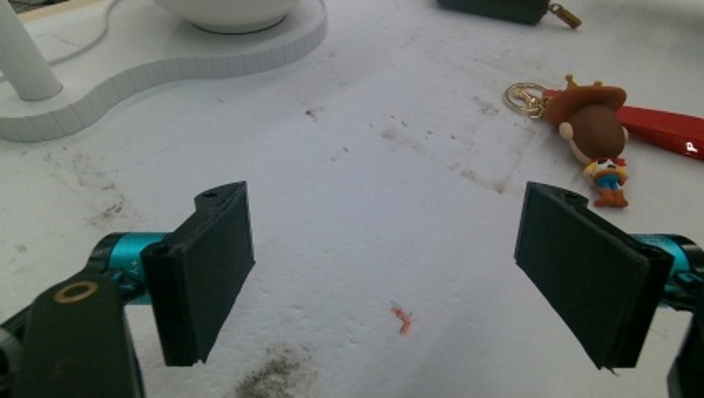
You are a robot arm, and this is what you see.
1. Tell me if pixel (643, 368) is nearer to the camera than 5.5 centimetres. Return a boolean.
False
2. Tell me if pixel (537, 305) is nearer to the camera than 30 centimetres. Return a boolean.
True
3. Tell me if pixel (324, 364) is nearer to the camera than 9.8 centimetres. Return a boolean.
False
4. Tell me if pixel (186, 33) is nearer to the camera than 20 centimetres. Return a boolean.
False
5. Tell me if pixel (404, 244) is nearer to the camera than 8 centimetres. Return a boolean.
False
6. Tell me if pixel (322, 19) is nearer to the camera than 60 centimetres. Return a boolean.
True
